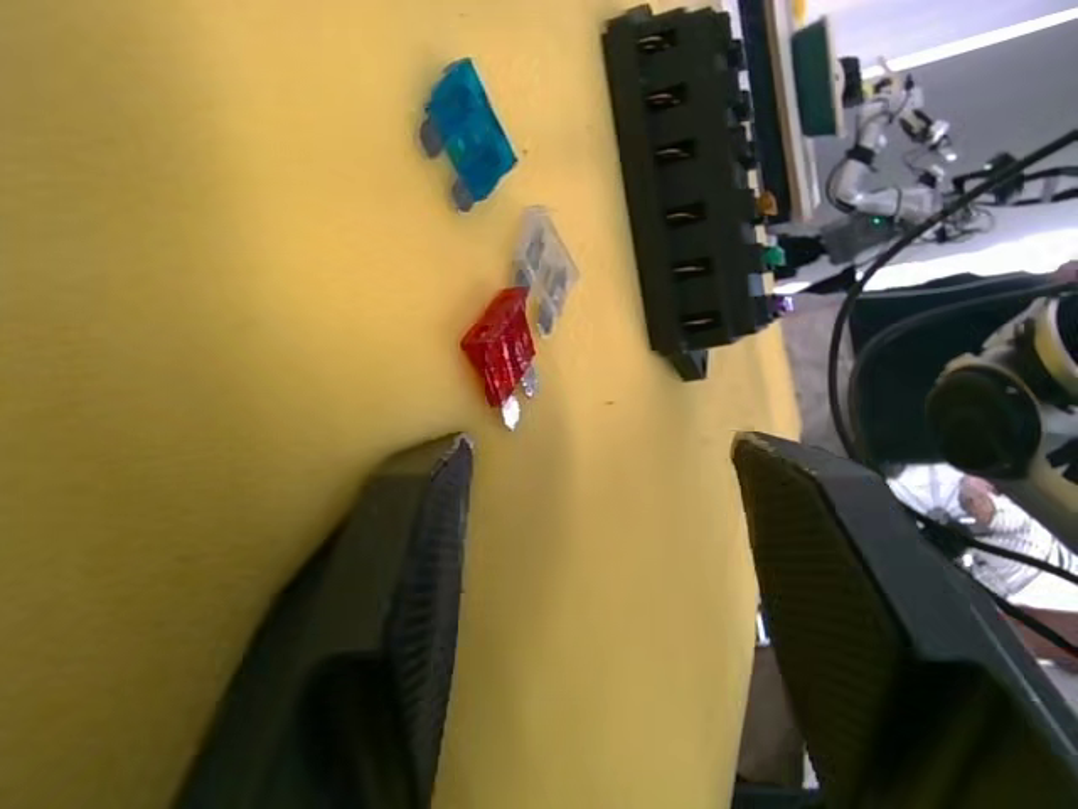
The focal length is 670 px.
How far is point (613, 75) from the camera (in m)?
0.183
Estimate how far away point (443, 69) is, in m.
0.108
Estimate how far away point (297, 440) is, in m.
0.072
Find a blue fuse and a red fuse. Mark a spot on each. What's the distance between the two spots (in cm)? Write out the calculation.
Blue fuse: at (462, 127), depth ~ 10.7 cm
Red fuse: at (499, 346), depth ~ 10.7 cm
Offset in the image plane ~ 3.5 cm
Depth offset = 10.7 - 10.7 = 0.0 cm
Straight-line distance = sqrt(offset in the image plane**2 + depth offset**2) = sqrt(3.5**2 + 0.0**2) = 3.5 cm
